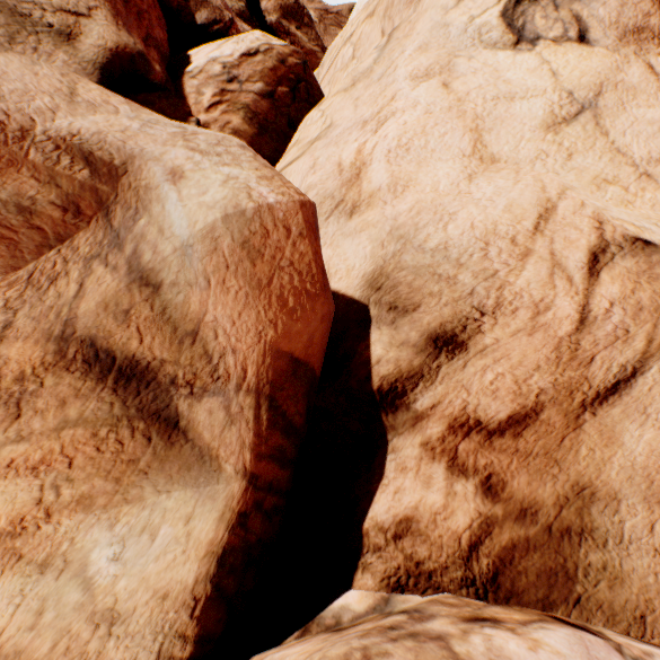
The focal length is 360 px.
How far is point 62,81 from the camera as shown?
423cm

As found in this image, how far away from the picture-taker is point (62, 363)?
3.56m

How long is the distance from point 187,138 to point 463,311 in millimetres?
3465

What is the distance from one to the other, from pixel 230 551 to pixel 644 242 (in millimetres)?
5213

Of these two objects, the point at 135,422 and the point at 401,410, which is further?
the point at 401,410

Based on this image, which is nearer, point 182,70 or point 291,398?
point 291,398

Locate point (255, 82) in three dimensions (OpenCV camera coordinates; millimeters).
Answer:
(-1495, -4960, 7377)

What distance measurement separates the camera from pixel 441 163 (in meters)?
5.17

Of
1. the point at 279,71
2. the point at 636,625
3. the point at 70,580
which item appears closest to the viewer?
the point at 70,580

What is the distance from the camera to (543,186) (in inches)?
171

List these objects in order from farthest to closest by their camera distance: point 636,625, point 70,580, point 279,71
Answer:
point 279,71 → point 636,625 → point 70,580

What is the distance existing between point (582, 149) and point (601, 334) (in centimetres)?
311

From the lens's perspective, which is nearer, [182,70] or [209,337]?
[209,337]

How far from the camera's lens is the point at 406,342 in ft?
13.1

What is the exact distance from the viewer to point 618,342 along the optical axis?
3.68 meters

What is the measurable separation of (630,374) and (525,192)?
7.65ft

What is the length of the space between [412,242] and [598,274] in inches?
79.2

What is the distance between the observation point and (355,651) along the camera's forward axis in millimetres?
2352

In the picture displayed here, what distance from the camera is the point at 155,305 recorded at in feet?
11.5

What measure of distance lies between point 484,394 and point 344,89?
6296 mm

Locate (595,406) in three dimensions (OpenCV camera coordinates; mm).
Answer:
(2655, 772, 3584)

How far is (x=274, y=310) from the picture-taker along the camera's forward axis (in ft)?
11.0

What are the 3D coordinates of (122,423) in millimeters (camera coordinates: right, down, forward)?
(-1971, 893, 3421)
